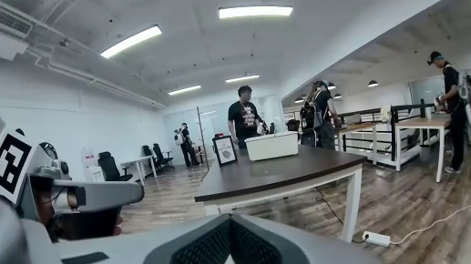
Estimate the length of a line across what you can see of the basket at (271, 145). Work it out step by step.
True size ≈ 34.0 cm
Opposite edges: (247, 149), (298, 142)
Size in the image = √((298 − 247)² + (149 − 142)²) = 51 px
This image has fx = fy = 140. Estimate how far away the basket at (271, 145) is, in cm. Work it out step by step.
Distance = focal length × true size ÷ size in the image = 140 × 34.0 ÷ 51 = 93.3 cm
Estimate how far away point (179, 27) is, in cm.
260.8
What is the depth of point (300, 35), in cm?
300.4
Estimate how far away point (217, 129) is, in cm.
569.5
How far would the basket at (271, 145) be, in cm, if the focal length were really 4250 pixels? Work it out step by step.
Distance = focal length × true size ÷ size in the image = 4250 × 34.0 ÷ 51 = 2833.3 cm
